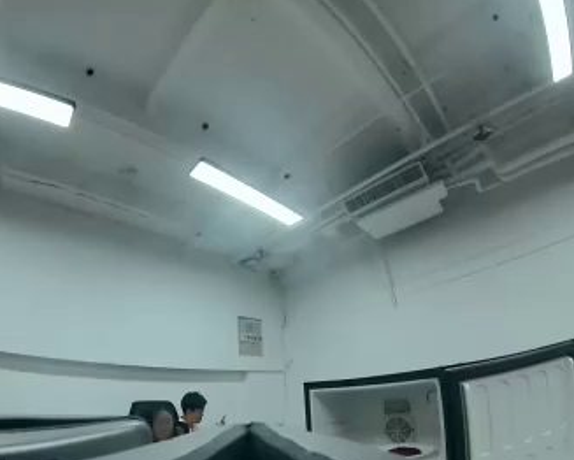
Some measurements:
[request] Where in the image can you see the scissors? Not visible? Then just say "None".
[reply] None
